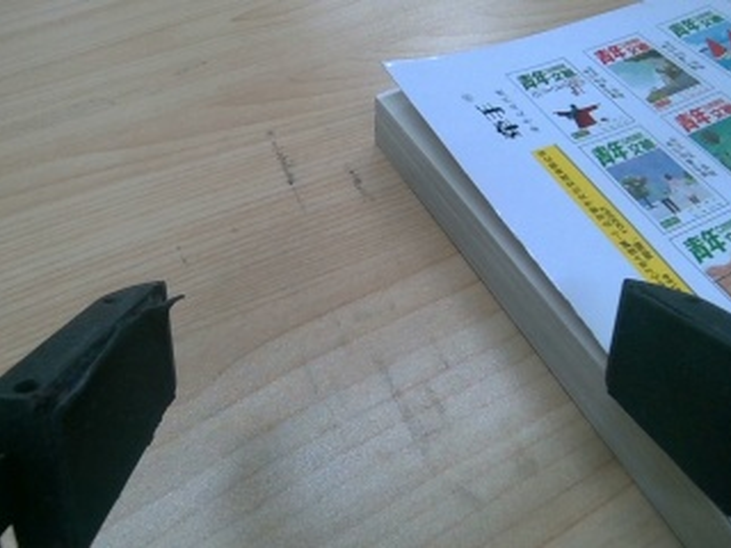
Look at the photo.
- Let me know the depth of pixel (5, 329). In inches, please.
- 5.7 inches
- Is the distance from the camera to pixel (380, 195) smaller than the distance from the camera to pixel (656, 345)? Answer yes or no.
- no
- Is pixel (419, 147) or pixel (638, 361) the nearer one?
- pixel (638, 361)
- Give the depth of pixel (375, 149) relative to the camera. In inches, please.
- 7.1 inches
- What's the depth of pixel (544, 42) in this frame (inches)?
- 7.0 inches
- How far is it from pixel (380, 195) over to pixel (544, 42) (inches)?
- 3.1 inches
